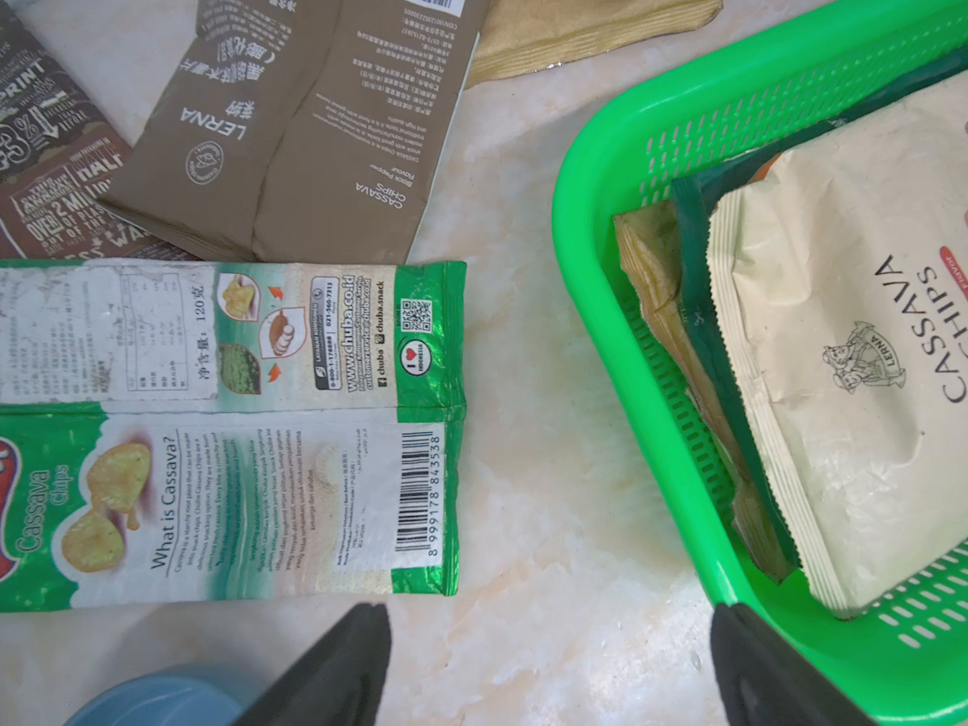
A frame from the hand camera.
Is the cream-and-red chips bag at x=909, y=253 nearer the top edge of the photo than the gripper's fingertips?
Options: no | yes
yes
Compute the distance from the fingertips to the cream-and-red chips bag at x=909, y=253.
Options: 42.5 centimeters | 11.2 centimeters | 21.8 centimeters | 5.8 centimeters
21.8 centimeters
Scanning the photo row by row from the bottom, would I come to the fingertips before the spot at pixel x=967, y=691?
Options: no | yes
no
